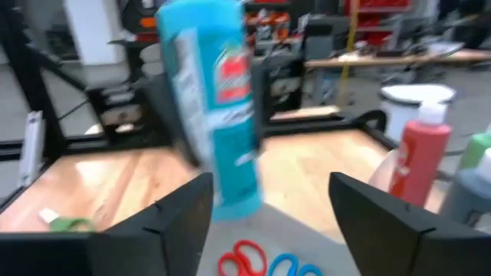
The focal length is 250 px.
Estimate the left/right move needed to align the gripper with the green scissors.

left: 28cm

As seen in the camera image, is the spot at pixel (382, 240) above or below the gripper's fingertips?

below

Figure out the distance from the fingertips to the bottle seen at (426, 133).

28cm

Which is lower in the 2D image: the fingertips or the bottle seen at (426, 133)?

the fingertips

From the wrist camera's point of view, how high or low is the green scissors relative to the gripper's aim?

down: 19cm

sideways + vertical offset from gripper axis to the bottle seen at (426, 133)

right: 21cm / down: 4cm

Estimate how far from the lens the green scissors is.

36cm

